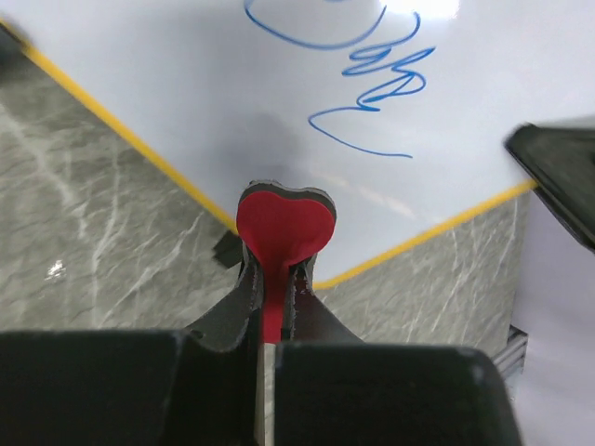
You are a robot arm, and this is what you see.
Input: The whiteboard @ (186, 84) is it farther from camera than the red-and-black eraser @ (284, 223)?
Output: yes
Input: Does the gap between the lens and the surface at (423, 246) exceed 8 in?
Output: yes
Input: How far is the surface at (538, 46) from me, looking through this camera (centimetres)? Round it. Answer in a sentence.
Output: In camera coordinates, the surface at (538, 46) has a depth of 16 cm.
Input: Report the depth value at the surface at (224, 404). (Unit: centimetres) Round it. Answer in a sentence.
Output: The distance between the lens and the surface at (224, 404) is 6 cm.
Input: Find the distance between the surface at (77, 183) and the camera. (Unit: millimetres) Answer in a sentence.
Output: The distance between the lens and the surface at (77, 183) is 202 mm.
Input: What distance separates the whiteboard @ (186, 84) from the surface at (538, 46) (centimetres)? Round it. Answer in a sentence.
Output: A string stretched from the whiteboard @ (186, 84) to the surface at (538, 46) would measure 16 cm.
